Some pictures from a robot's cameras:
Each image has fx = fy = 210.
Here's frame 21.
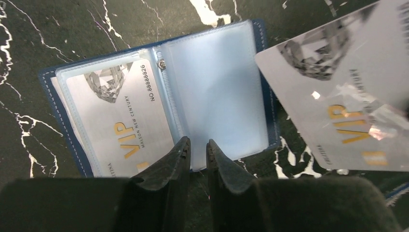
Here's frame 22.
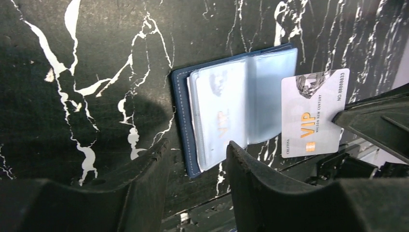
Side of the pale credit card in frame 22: right.
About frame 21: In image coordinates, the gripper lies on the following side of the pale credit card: right.
